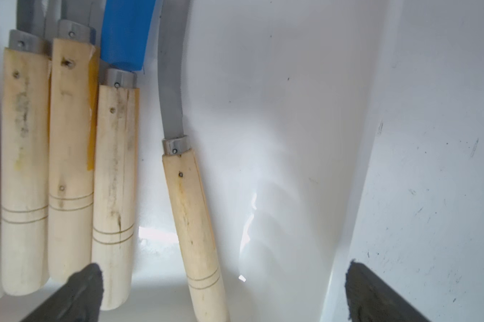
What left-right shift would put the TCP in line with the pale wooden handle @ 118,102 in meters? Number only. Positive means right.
-0.052

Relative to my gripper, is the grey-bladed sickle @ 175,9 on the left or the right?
left

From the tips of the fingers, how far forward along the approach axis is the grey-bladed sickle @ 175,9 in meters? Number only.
0.098

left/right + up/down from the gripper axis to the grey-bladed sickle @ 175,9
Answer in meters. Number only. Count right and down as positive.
-0.021, -0.087

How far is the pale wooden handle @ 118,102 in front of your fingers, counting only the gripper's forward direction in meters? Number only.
0.067

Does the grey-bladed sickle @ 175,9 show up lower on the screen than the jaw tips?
no

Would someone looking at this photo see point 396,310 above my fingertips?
no

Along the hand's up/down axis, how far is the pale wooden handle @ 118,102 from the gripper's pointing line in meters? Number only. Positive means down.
-0.043

